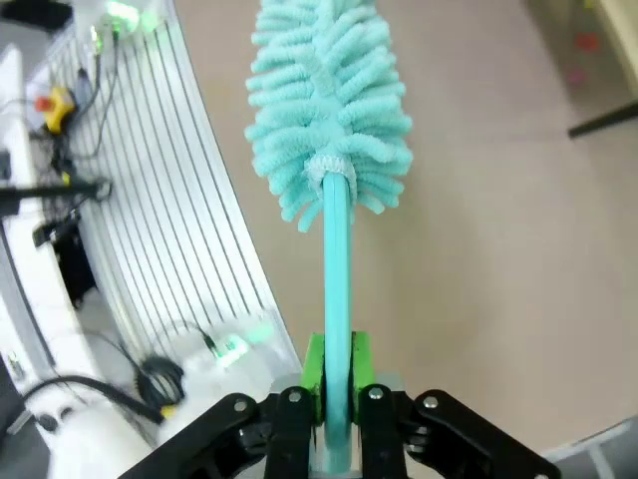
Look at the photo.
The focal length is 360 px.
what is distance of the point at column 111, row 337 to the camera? 739 mm.
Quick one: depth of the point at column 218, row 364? 553 mm.
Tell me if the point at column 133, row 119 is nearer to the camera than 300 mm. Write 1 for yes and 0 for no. 0
